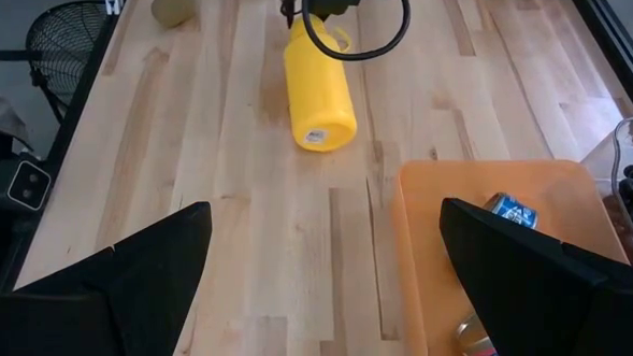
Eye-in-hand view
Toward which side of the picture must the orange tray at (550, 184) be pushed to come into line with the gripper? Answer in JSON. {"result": "left"}
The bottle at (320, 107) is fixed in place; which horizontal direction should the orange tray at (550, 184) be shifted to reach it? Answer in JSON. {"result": "left"}
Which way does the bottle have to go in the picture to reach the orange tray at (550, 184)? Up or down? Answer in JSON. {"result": "down"}
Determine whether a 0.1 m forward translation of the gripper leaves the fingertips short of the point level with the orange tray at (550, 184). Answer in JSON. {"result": true}
